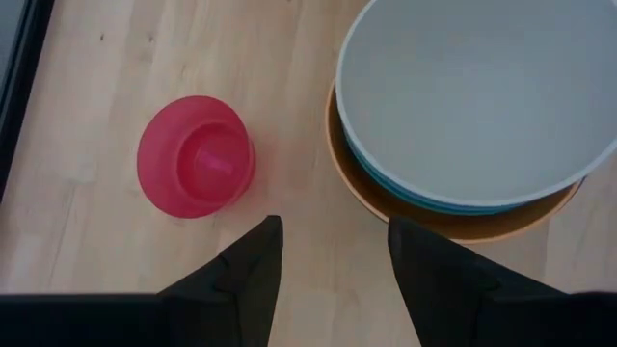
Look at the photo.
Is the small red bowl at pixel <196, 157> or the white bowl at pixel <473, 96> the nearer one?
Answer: white bowl
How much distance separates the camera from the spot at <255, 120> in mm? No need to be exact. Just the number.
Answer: 335
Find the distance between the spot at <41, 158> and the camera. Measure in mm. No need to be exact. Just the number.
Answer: 383
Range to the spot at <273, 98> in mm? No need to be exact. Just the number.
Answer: 334
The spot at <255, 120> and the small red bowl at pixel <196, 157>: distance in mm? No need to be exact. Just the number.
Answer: 77
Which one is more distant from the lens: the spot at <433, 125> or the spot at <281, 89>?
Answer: spot at <281, 89>
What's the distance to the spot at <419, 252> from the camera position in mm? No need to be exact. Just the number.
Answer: 83
